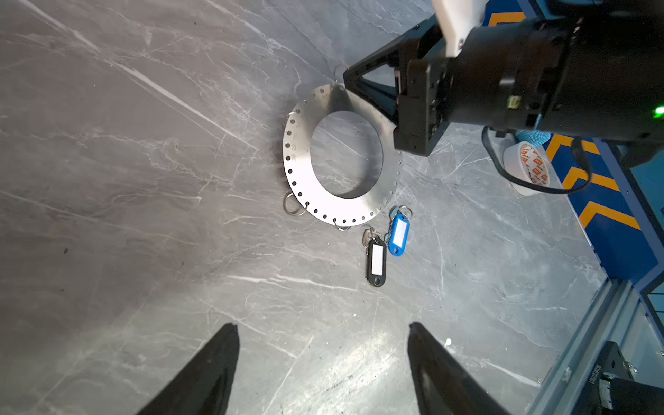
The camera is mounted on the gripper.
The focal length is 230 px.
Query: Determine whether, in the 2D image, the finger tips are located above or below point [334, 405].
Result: above
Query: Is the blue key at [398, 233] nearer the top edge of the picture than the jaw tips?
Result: yes
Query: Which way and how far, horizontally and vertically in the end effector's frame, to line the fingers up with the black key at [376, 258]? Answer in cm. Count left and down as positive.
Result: -6.0, 7.7
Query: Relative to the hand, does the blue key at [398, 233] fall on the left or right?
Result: right
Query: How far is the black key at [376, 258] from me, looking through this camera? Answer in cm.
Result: 25.4
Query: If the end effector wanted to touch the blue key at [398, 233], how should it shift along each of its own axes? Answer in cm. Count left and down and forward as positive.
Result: -9.1, 6.6, 16.8
